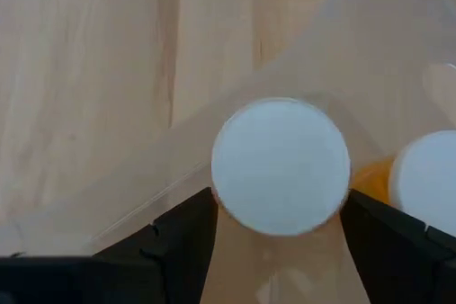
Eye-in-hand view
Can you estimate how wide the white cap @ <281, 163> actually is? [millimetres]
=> About 39 mm across.
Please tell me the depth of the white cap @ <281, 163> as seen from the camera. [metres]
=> Close to 0.083 m.
